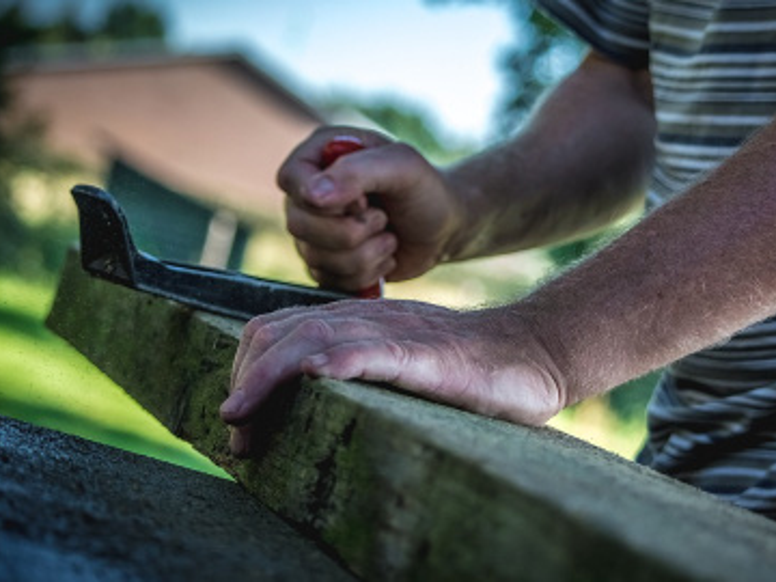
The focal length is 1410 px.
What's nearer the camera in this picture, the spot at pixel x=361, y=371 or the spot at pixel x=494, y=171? the spot at pixel x=361, y=371
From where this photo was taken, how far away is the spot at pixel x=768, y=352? approximately 0.798 m
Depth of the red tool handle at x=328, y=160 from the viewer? approximately 0.858 m
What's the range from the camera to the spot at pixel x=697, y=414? approximately 0.838 m
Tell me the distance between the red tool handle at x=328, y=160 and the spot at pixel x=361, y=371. approximately 0.278 m
